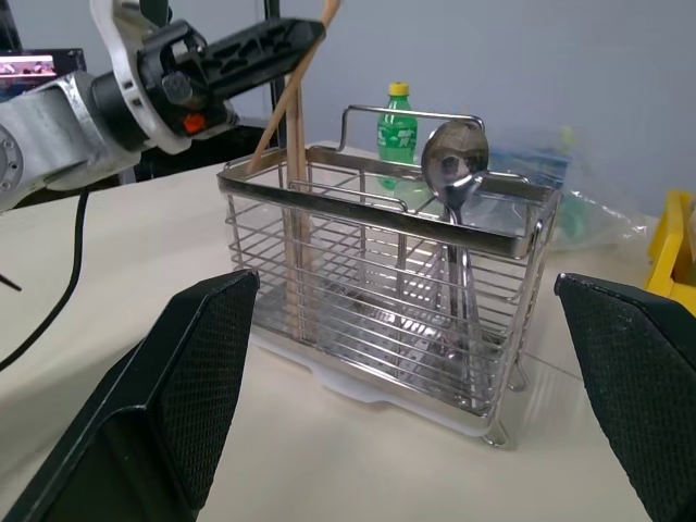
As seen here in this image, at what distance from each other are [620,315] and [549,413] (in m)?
0.246

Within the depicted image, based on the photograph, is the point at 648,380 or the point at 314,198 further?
the point at 314,198

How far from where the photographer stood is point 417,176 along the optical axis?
0.953ft

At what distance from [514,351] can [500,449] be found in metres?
0.061

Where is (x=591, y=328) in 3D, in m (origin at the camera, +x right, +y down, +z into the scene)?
(0.050, 0.014, 0.086)

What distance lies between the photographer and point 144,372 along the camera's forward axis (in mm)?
61

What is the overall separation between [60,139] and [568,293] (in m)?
0.266

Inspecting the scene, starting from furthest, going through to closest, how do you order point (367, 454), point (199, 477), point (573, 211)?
point (573, 211)
point (367, 454)
point (199, 477)

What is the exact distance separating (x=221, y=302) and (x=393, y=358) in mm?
209

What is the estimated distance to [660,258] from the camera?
0.365 metres

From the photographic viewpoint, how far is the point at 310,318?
30.0 centimetres

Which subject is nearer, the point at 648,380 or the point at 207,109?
the point at 648,380

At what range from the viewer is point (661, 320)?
69 mm

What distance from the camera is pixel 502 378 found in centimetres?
25.4

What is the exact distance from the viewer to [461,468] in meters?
0.254

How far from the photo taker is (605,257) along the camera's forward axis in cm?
48.6

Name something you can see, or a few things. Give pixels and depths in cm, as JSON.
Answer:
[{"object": "metal spoon", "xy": [456, 160], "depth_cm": 26.1}]

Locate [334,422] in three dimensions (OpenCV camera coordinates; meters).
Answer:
(-0.006, 0.109, 0.287)
